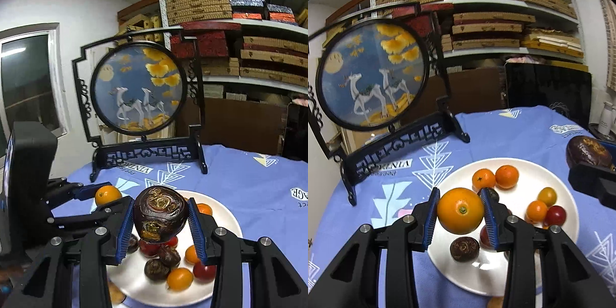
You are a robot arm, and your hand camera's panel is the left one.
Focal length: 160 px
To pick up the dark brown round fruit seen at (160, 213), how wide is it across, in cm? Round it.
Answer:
approximately 4 centimeters
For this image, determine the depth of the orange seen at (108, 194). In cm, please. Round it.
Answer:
approximately 18 centimeters
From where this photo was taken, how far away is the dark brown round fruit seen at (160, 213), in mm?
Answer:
approximately 100 millimeters
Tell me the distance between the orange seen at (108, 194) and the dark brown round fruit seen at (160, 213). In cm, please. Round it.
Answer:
approximately 10 centimeters
